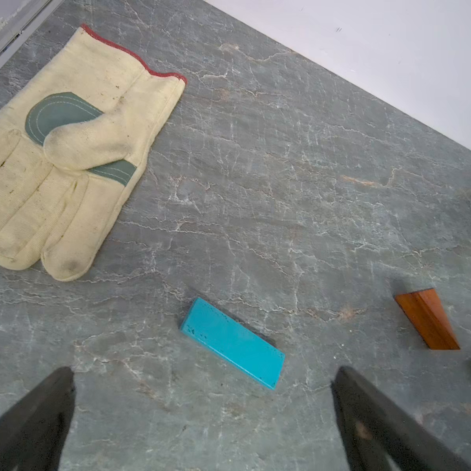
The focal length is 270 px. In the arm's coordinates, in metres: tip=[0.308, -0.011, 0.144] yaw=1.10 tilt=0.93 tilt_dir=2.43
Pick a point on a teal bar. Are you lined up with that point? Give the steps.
Teal bar: pixel (207, 326)
Spot straight below the gripper: (149, 370)
Offset right in the image ≈ 0.044 m
Offset up in the image ≈ 0.031 m
Image right, in the arm's axes = (cos(yaw), sin(yaw)) = (cos(1.10), sin(1.10)) = (0.454, 0.891)
Image up, in the arm's axes = (-sin(yaw), cos(yaw)) = (-0.891, 0.454)
Move = offset right · image right + offset up · image up = 0.044 · (0.454, 0.891) + 0.031 · (-0.891, 0.454) = (-0.008, 0.053) m
Goal = tip + move = (0.308, -0.011) + (-0.008, 0.053) = (0.300, 0.042) m
Length of the move = √((-0.008)² + 0.053²) = 0.054 m
Lined up (within 0.02 m)? 0.054 ≥ 0.02, so no
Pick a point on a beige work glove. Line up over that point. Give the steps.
Beige work glove: pixel (44, 174)
Spot straight below the gripper: (149, 370)
Offset right in the image ≈ -0.103 m
Offset up in the image ≈ 0.145 m
Image right, in the arm's axes = (cos(yaw), sin(yaw)) = (cos(1.10), sin(1.10)) = (0.454, 0.891)
Image up, in the arm's axes = (-sin(yaw), cos(yaw)) = (-0.891, 0.454)
Move = offset right · image right + offset up · image up = -0.103 · (0.454, 0.891) + 0.145 · (-0.891, 0.454) = (-0.176, -0.026) m
Goal = tip + move = (0.308, -0.011) + (-0.176, -0.026) = (0.132, -0.037) m
Length of the move = √((-0.176)² + (-0.026)²) = 0.178 m
Lined up to begin with (within 0.02 m)? 0.178 ≥ 0.02, so no
